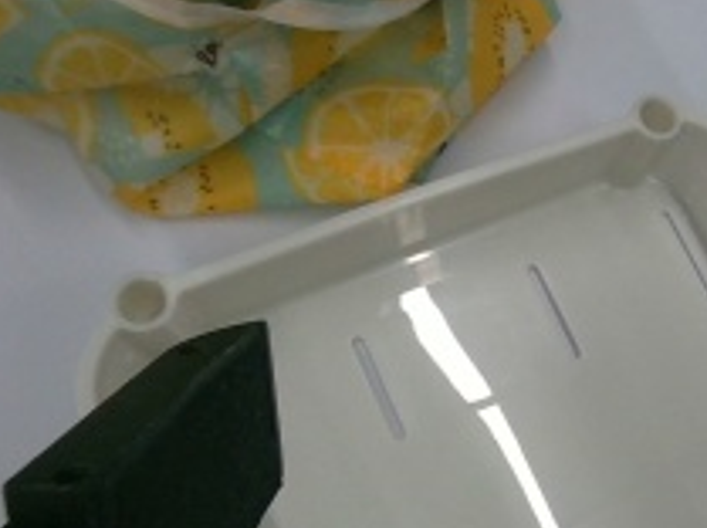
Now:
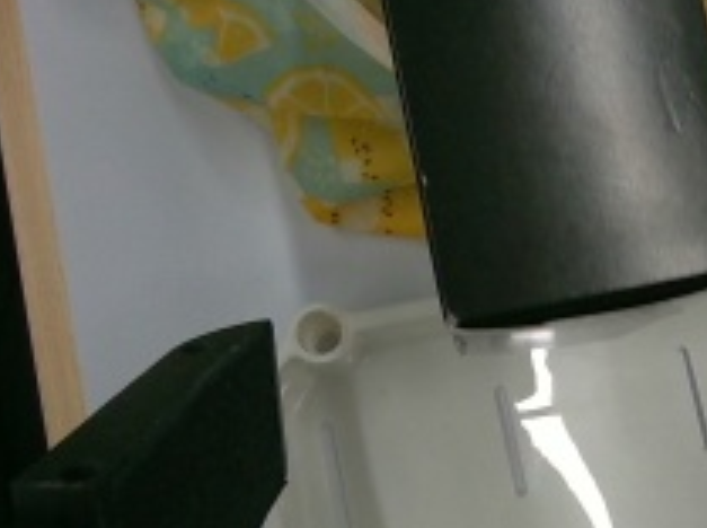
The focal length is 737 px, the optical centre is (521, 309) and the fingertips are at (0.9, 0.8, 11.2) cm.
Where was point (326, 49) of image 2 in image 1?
[82, 9]
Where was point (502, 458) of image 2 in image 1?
[370, 403]
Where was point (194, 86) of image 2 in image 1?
out of view
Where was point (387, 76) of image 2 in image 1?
[153, 25]
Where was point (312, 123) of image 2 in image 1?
[101, 103]
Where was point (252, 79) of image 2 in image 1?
[17, 59]
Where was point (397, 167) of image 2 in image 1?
[199, 132]
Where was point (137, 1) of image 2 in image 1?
out of view
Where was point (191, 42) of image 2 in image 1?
out of view
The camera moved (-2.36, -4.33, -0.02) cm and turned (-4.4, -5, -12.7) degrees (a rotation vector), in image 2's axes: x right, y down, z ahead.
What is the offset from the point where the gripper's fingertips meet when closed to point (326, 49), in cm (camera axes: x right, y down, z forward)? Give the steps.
Match in image 1: (82, 9)
Lens distortion: small
With the camera's turn undone = (82, 9) rotated by (4.4, 5, 12.7) degrees = (230, -127)
Parallax in y = -127 - 49 = -176 px
Pixels from centre = -127 - 309 = -436 px
Depth = (focal length * move down - pixels from centre * move ahead) / parallax = (737 * (-4.33) - (-436) * (-0.02)) / (-176) = (-3191.21 - 8.72) / (-176) = -3199.93 / (-176) = 18.2 cm
Right of the camera = (x - centre x) * depth / focal length = (326 - 521) * 18.2 / 737 = -4.8 cm
Down from the camera = (y - centre y) * depth / focal length = (49 - 309) * 18.2 / 737 = -6.4 cm
From the fingertips = (right, down, depth) - fingertips = (-4.8, -6.4, 18.2) - (0.9, 0.8, 11.2) = (-5.7, -7.2, 7.0) cm
Would closing now pinch that exact spot? no
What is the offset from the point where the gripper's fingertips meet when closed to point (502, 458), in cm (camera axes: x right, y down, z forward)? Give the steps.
Match in image 1: (370, 403)
Lens distortion: small
With the camera's turn undone = (370, 403) rotated by (4.4, 5, 12.7) degrees = (426, 318)
Parallax in y = 318 - 458 = -140 px
Pixels from centre = 318 - 309 = 9 px
Depth = (focal length * move down - pixels from centre * move ahead) / parallax = (737 * (-4.33) - 9 * (-0.02)) / (-140) = (-3191.21 - (-0.18)) / (-140) = -3191.03 / (-140) = 22.8 cm
Right of the camera = (x - centre x) * depth / focal length = (502 - 521) * 22.8 / 737 = -0.6 cm
Down from the camera = (y - centre y) * depth / focal length = (458 - 309) * 22.8 / 737 = 4.6 cm
From the fingertips = (right, down, depth) - fingertips = (-0.6, 4.6, 22.8) - (0.9, 0.8, 11.2) = (-1.5, 3.8, 11.6) cm
Would closing now pinch that exact spot? no
